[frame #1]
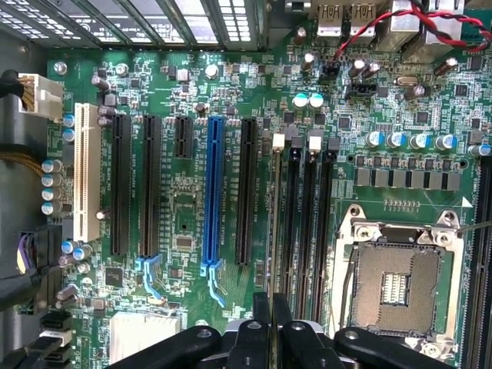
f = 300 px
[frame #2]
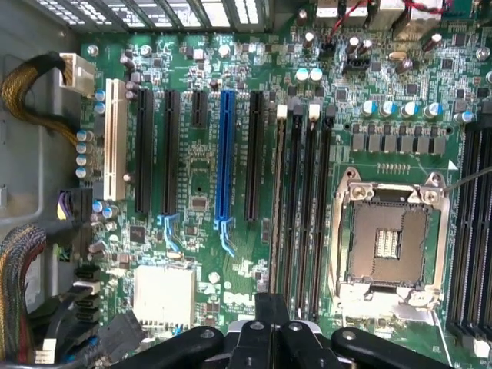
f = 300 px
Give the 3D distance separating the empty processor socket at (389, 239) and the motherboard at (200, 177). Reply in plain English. Looks like 14.2 centimeters.
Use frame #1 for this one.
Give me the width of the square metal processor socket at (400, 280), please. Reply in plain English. I'd put it at 5.0 centimeters.
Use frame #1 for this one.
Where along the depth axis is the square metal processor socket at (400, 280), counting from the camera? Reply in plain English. Somewhere near 18.8 centimeters.
